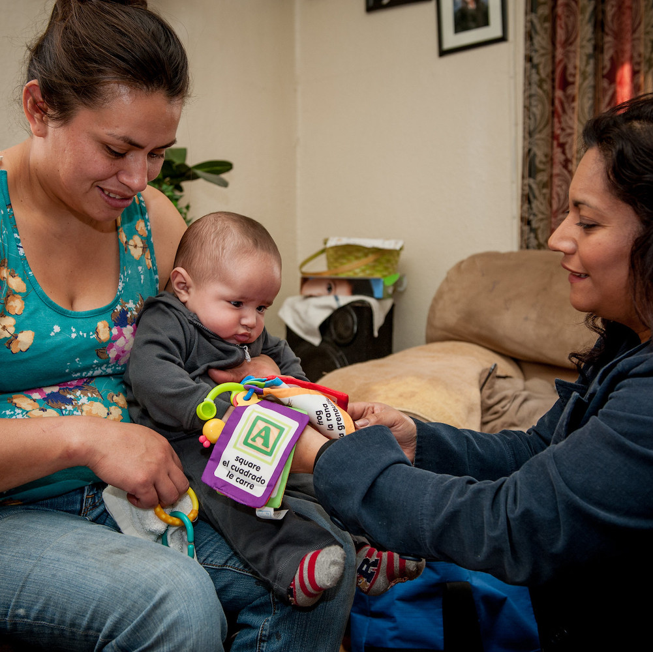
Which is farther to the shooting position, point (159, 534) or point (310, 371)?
point (310, 371)

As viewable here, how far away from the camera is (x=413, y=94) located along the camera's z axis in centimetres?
344

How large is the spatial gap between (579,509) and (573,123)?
8.87 feet

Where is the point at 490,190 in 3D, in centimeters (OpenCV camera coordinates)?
(90, -75, 327)

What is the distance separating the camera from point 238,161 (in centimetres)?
343

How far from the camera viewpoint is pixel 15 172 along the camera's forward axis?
42.3 inches

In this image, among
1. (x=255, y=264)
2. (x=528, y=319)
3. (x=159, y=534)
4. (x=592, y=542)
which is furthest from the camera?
(x=528, y=319)

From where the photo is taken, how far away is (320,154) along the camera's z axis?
386 cm

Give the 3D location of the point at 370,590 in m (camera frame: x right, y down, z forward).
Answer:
(0.08, 0.49, 1.11)

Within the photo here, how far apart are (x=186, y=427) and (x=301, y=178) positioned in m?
3.16

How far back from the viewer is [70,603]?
0.84 metres

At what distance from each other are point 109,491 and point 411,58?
3.12 m

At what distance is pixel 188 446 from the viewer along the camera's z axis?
1137 mm

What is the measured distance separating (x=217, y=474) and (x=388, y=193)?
297 centimetres

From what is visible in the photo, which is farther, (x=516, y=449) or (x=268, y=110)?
(x=268, y=110)

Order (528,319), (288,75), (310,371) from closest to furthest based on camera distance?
1. (528,319)
2. (310,371)
3. (288,75)

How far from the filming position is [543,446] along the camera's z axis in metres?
1.19

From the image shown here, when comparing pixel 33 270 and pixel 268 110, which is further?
pixel 268 110

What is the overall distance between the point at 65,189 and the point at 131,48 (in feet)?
0.86

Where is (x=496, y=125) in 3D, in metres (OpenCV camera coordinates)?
(0.92, -1.08, 3.19)

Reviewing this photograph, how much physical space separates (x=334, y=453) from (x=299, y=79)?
3495mm

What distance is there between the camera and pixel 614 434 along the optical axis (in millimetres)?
743

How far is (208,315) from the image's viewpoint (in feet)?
3.94
